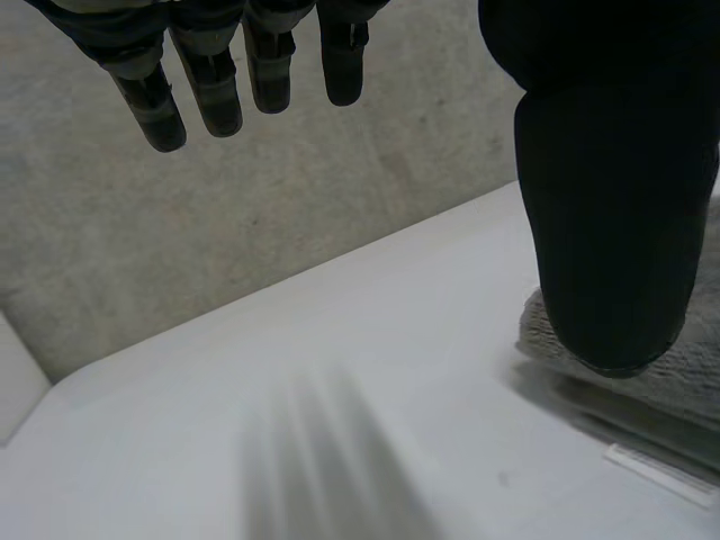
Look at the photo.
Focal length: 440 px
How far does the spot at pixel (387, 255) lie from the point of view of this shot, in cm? 63 centimeters
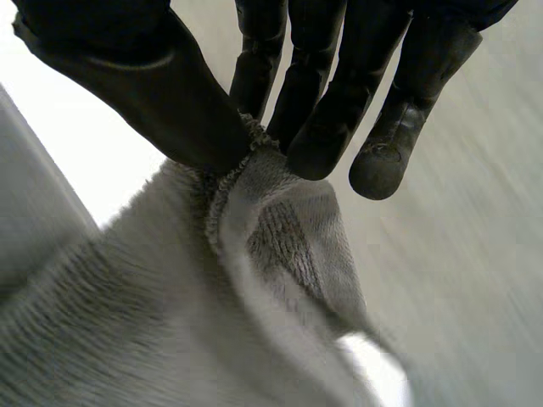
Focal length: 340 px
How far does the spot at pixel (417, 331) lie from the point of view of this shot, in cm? 58 centimeters
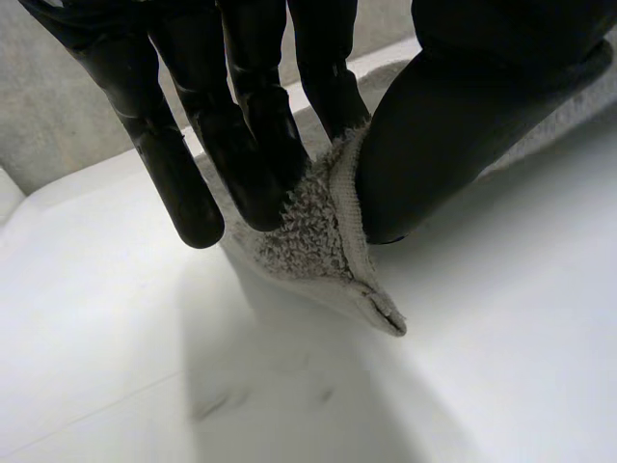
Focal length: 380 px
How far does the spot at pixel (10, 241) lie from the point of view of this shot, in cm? 44 centimeters
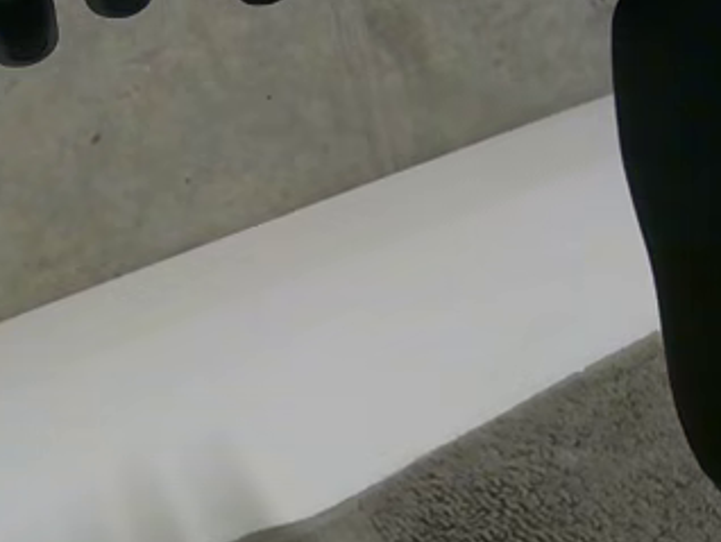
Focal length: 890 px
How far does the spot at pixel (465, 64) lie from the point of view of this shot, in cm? 72 centimeters
